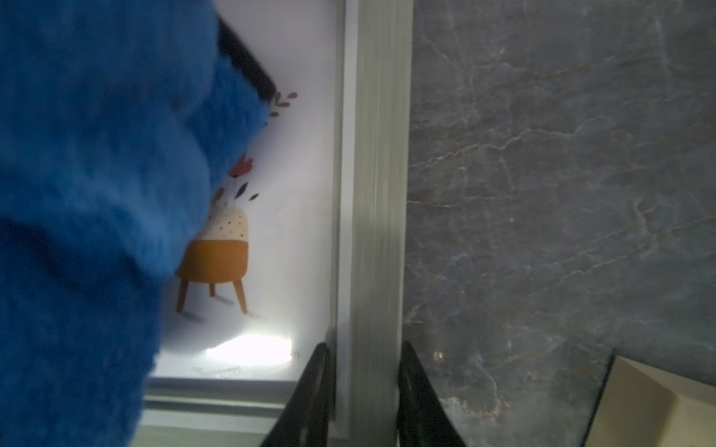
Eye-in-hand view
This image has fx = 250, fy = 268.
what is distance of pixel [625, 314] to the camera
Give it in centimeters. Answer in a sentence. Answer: In camera coordinates, pixel [625, 314] has a depth of 10.4 cm.
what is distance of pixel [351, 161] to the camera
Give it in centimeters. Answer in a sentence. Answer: In camera coordinates, pixel [351, 161] has a depth of 8.5 cm.
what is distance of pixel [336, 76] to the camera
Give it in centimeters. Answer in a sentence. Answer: In camera coordinates, pixel [336, 76] has a depth of 9.8 cm.
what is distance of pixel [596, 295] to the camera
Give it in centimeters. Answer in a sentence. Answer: In camera coordinates, pixel [596, 295] has a depth of 10.4 cm.
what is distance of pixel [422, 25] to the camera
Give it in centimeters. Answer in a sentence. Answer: In camera coordinates, pixel [422, 25] has a depth of 10.0 cm.
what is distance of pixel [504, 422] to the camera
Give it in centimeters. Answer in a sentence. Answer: In camera coordinates, pixel [504, 422] has a depth of 10.7 cm.
